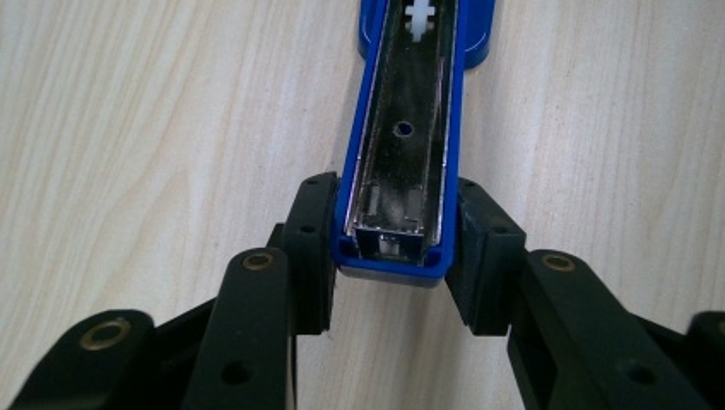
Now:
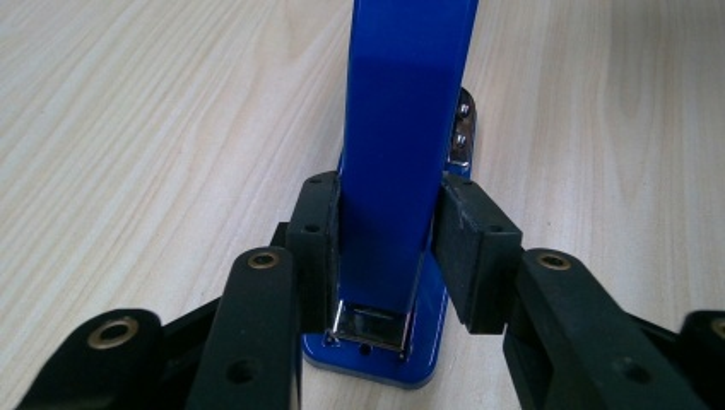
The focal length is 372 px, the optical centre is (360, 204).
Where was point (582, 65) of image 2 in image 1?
out of view
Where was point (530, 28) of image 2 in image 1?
out of view
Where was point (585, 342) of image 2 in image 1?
on the gripper
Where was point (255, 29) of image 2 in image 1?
out of view
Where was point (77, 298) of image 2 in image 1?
[150, 53]
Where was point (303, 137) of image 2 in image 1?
out of view
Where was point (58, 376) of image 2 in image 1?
on the gripper
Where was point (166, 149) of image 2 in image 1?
out of view
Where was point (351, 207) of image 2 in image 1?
moved
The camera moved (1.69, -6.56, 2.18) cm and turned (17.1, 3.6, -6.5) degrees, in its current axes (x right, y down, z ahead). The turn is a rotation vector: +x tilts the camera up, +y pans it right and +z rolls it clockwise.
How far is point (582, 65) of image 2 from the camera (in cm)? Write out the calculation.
Same point in image 1: out of view, so can't triangulate
Depth: about 19.7 cm
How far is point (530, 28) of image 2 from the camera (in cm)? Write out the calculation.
Same point in image 1: out of view, so can't triangulate
Depth: about 21.2 cm
